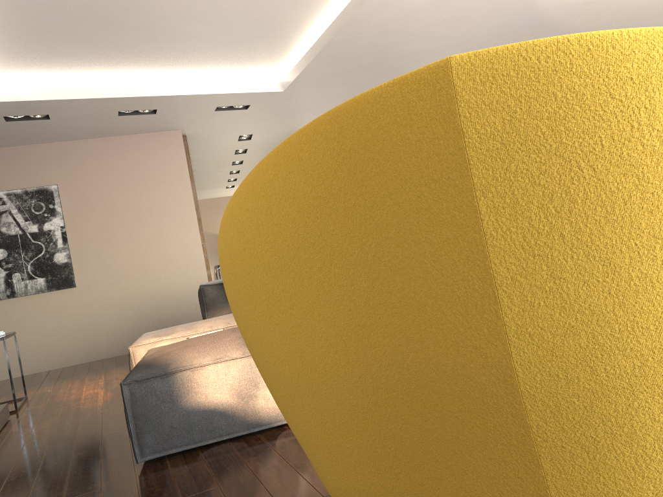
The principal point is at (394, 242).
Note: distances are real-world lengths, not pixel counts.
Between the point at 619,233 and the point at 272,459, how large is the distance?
1.93 meters

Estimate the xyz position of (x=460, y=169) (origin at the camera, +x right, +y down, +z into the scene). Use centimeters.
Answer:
(9, -10, 75)

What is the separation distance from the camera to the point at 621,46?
0.68m

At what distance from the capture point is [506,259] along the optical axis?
2.49 feet

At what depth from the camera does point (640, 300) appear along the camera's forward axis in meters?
0.73

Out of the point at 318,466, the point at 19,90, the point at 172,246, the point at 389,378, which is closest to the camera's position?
the point at 389,378

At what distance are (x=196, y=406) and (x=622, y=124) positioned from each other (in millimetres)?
2285

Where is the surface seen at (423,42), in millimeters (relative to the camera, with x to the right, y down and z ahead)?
(273, -1835, 5211)

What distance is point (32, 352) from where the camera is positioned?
246 inches

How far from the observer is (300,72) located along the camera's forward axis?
5.47 metres

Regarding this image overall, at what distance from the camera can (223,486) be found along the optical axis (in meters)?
2.08

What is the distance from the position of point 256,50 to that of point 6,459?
12.3 feet

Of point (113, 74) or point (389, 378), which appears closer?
point (389, 378)

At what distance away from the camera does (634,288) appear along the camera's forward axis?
73 centimetres

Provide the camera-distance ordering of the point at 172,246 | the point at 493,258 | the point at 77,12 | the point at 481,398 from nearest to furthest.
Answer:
the point at 493,258 → the point at 481,398 → the point at 77,12 → the point at 172,246

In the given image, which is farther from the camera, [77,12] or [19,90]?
[19,90]

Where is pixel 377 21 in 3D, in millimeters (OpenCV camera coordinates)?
(-133, -1757, 4524)

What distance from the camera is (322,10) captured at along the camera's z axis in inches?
180

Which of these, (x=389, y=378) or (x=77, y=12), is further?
(x=77, y=12)

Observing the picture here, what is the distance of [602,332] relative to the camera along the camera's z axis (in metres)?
0.75

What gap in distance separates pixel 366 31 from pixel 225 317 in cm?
256

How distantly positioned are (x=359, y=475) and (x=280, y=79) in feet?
18.4

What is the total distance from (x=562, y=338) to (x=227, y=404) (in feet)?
6.81
